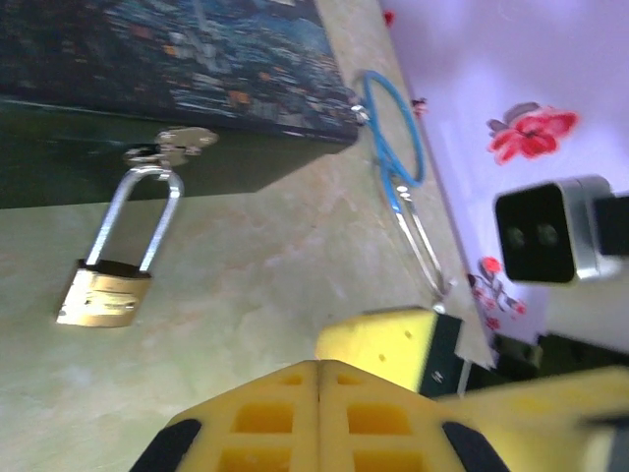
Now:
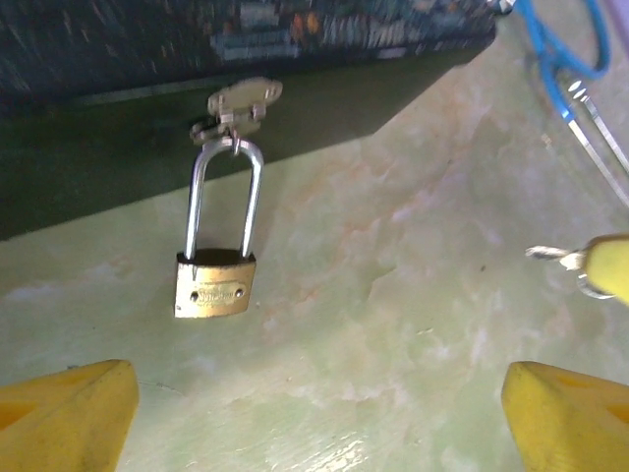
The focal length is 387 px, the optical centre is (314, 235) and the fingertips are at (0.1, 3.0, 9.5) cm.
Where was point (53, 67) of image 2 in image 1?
[51, 76]
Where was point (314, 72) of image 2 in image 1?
[241, 132]
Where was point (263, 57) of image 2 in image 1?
[209, 111]
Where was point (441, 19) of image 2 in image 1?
[326, 119]
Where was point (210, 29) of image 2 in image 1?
[171, 81]
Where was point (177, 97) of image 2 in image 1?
[134, 123]
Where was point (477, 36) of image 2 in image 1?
[346, 137]
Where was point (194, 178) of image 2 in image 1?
[116, 194]
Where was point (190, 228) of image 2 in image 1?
[100, 237]
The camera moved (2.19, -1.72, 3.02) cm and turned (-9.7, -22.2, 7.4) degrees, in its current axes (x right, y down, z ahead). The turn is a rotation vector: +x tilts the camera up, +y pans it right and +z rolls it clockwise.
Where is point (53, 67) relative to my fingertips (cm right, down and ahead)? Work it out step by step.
In image 1: (51, 76)
Lens distortion: small
Without the rotation = (51, 76) rotated by (9.7, 22.2, -7.4) degrees = (202, 52)
Shift in x = 202 - 53 = 149 px
Pixels from centre = 202 - 314 = -112 px
Depth = (focal length × move right - pixels from centre × move ahead) / shift = (387 × 2.19 - (-112) × 3.02) / 149 = (847.53 - (-338.24)) / 149 = 1185.77 / 149 = 8.0 cm
Right of the camera = (x - centre x) × depth / focal length = (53 - 314) × 8.0 / 387 = -5.4 cm
Down from the camera = (y - centre y) × depth / focal length = (67 - 235) × 8.0 / 387 = -3.5 cm
From the fingertips = (right, down, depth) - fingertips = (-5.4, -3.5, 8.0) - (0.1, 3.0, 9.5) = (-5.5, -6.5, -1.5) cm
Would closing now pinch that exact spot? no
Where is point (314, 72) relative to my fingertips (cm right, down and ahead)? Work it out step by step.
In image 1: (241, 132)
Lens distortion: small
Without the rotation = (241, 132) rotated by (9.7, 22.2, -7.4) degrees = (375, 59)
Shift in x = 375 - 314 = 61 px
Pixels from centre = 375 - 314 = 61 px
Depth = (focal length × move right - pixels from centre × move ahead) / shift = (387 × 2.19 - 61 × 3.02) / 61 = (847.53 - 184.22) / 61 = 663.31 / 61 = 10.9 cm
Right of the camera = (x - centre x) × depth / focal length = (314 - 314) × 10.9 / 387 = 0.0 cm
Down from the camera = (y - centre y) × depth / focal length = (72 - 235) × 10.9 / 387 = -4.6 cm
From the fingertips = (right, down, depth) - fingertips = (0.0, -4.6, 10.9) - (0.1, 3.0, 9.5) = (-0.1, -7.6, 1.4) cm
Would closing now pinch that exact spot? no
